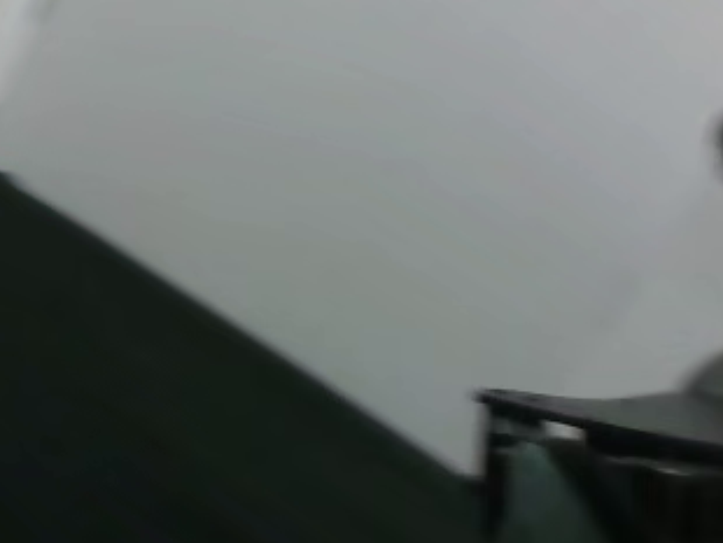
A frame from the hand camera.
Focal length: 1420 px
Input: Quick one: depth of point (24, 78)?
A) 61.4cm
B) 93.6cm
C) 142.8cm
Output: B)
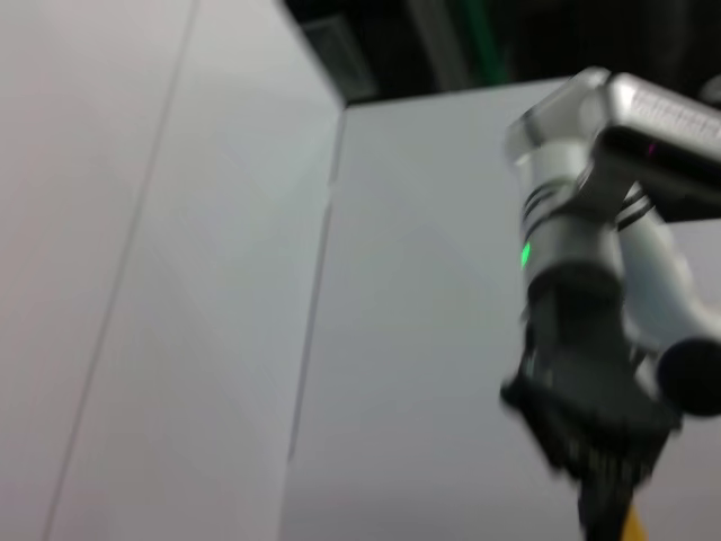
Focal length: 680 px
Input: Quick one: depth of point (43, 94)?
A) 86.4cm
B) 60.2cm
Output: B)
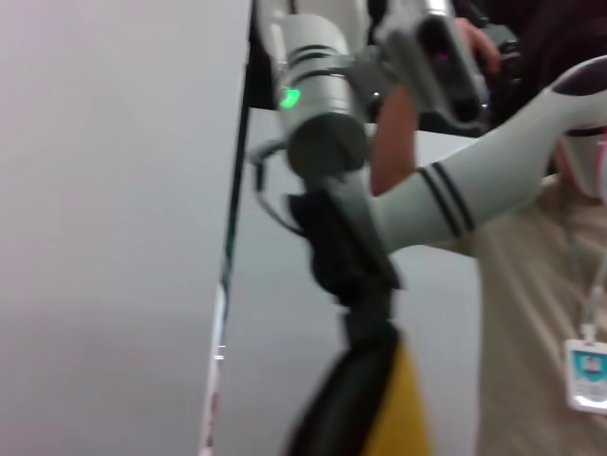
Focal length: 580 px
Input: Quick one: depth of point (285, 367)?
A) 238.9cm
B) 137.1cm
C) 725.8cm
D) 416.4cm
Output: B)
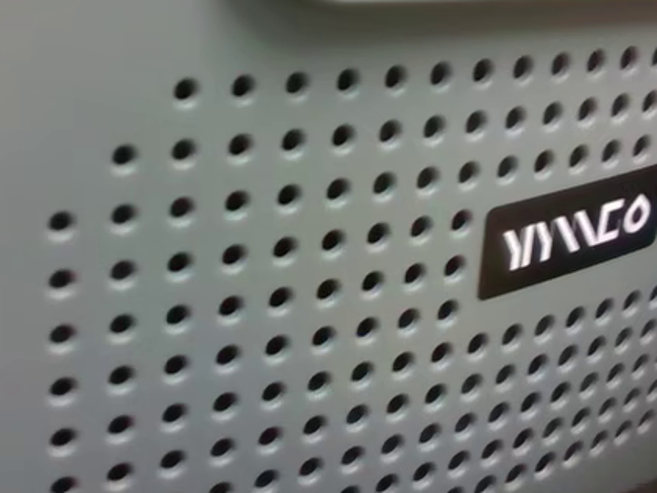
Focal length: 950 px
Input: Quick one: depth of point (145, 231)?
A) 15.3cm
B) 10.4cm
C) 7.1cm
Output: A)
